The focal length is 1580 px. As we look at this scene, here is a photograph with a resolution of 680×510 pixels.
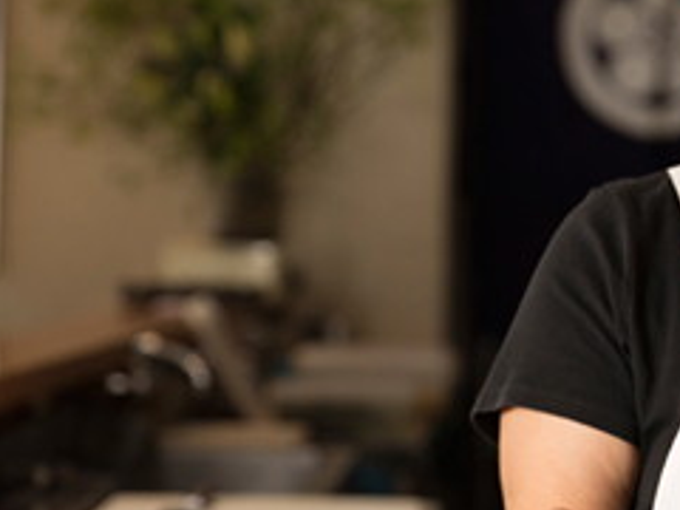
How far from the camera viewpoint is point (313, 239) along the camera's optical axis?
20.4ft

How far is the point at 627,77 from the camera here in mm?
6200

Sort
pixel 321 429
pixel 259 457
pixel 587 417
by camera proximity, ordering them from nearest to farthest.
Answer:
pixel 587 417 < pixel 259 457 < pixel 321 429

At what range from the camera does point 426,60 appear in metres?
6.13

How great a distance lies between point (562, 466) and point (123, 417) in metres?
2.20

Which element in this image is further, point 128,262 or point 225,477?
point 128,262

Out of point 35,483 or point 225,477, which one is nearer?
point 35,483

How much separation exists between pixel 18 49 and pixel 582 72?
218 cm

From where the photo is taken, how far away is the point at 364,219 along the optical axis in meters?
6.18

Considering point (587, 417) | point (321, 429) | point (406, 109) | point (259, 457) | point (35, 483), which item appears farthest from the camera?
point (406, 109)

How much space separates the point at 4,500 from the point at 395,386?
1827 mm

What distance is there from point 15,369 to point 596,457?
1593 mm

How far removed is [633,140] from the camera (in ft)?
20.4

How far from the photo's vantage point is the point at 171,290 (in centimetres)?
496

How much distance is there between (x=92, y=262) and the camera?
6.19 metres

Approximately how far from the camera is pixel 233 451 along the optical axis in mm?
3074

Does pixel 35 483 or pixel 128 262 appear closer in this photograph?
pixel 35 483

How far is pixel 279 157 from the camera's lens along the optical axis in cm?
549

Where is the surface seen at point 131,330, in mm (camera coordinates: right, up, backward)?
(-440, -159, -3426)

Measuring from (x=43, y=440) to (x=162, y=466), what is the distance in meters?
0.23

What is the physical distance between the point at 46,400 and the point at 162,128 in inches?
119

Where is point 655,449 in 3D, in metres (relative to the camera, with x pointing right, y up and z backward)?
(0.22, -0.14, -1.10)

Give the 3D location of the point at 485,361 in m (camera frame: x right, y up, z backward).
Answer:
(0.59, -0.43, -6.32)
